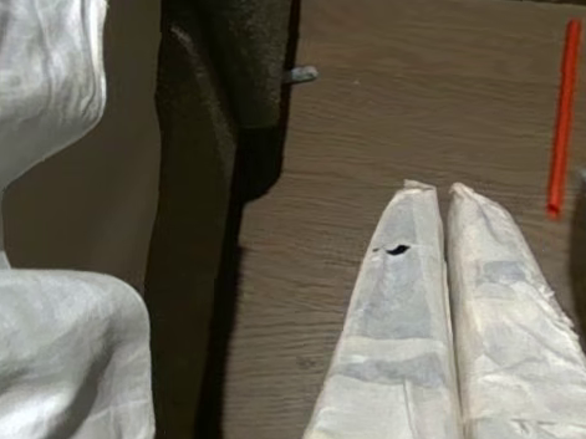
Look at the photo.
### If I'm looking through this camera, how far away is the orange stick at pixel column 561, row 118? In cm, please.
81 cm

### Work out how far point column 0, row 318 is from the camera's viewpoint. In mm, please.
205 mm

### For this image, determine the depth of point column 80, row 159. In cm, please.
35 cm

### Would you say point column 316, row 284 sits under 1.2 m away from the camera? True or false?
true

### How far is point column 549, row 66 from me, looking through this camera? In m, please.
0.84 m

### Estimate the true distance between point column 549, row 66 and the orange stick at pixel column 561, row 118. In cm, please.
6 cm

